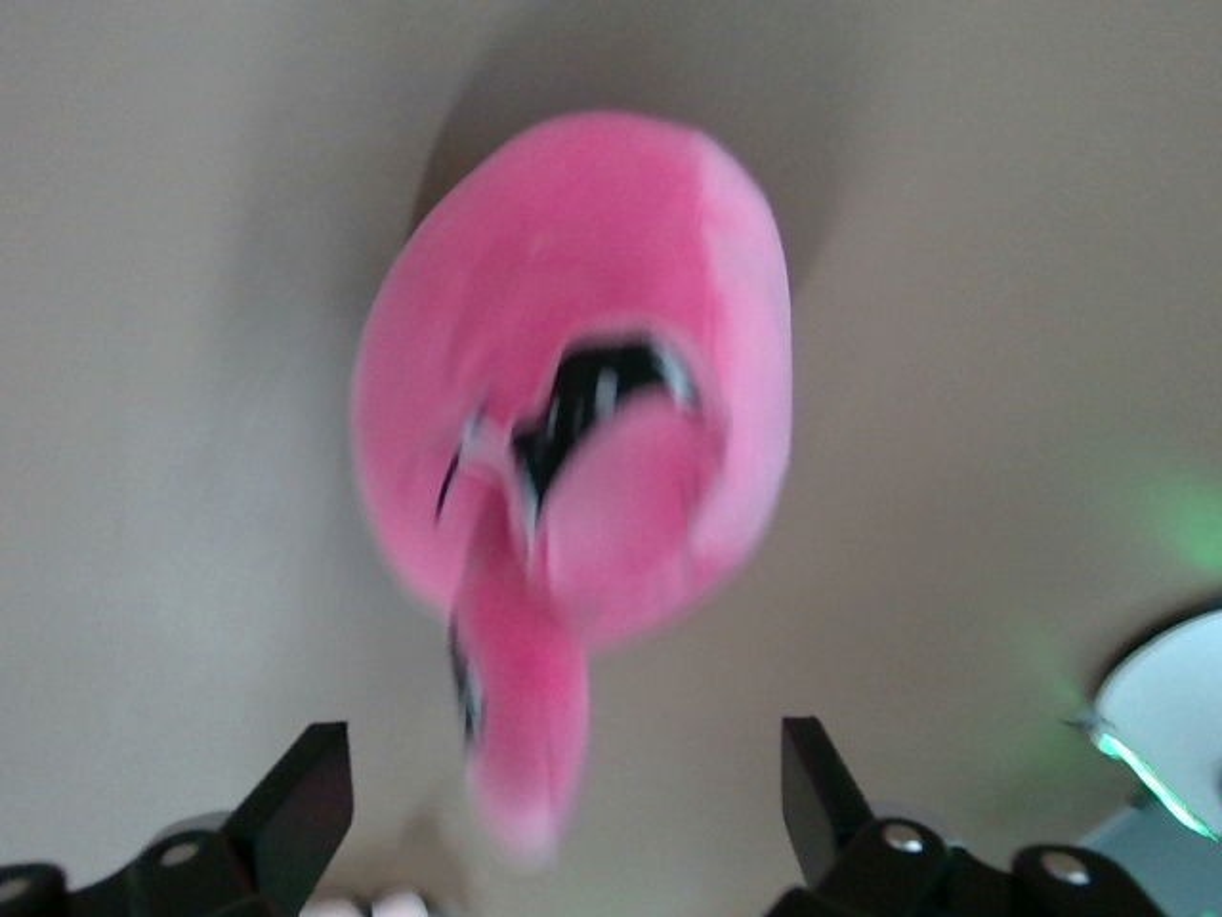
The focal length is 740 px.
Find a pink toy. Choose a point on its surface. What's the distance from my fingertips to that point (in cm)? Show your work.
Where the fingertips would meet: at (567, 730), depth ≈ 16.4 cm
Pink toy: at (569, 386), depth ≈ 16.4 cm
Ahead = object depth - fingertip depth = 16.4 - 16.4 = 0.0 cm
Right of the fingertips ≈ 0.1 cm
Down from the fingertips ≈ -7.6 cm
Total distance = √(ahead² + right² + down²) = √(0.0² + 0.1² + (-7.6)²) = 7.6 cm
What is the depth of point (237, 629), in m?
0.389
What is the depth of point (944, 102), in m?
0.289
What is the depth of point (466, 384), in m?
0.197
